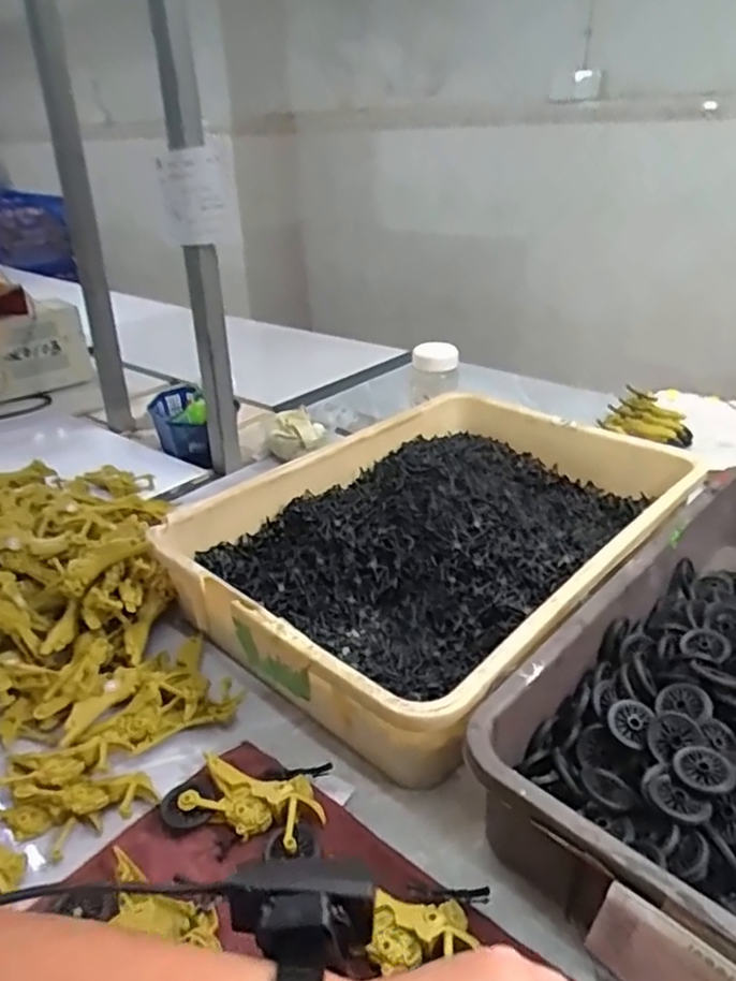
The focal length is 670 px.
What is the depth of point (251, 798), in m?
0.460
